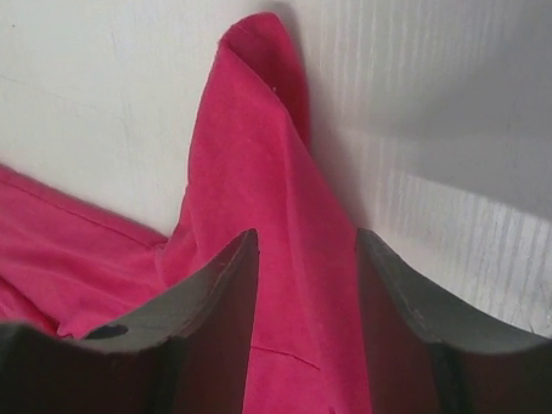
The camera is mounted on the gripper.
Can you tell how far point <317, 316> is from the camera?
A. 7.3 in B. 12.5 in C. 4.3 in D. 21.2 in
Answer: A. 7.3 in
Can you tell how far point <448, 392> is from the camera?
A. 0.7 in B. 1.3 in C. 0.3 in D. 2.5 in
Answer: D. 2.5 in
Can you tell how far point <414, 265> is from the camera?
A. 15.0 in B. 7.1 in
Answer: B. 7.1 in
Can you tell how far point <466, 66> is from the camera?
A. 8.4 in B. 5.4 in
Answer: B. 5.4 in
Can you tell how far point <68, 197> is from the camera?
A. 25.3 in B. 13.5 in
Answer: B. 13.5 in
